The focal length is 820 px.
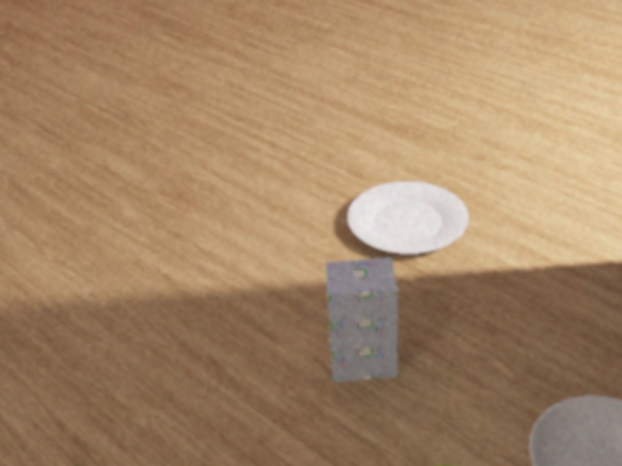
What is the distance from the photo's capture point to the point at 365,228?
1362mm

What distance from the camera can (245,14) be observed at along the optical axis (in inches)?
84.38

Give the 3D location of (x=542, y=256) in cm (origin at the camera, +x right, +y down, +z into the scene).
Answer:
(36.8, 3.7, 129.4)

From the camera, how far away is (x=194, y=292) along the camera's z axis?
1.277 meters

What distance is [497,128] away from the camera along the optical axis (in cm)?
161.4

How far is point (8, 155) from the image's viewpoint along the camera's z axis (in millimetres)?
1635

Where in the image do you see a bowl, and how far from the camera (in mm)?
(609,461), 979 mm

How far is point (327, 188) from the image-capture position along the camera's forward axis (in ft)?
4.855

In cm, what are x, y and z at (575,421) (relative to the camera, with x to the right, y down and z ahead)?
(32.6, 23.2, 100.2)

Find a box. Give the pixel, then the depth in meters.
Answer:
[363, 318], 1.044 meters

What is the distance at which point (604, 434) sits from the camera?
3.274 feet

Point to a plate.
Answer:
[408, 217]

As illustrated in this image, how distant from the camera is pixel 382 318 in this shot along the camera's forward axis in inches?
41.16
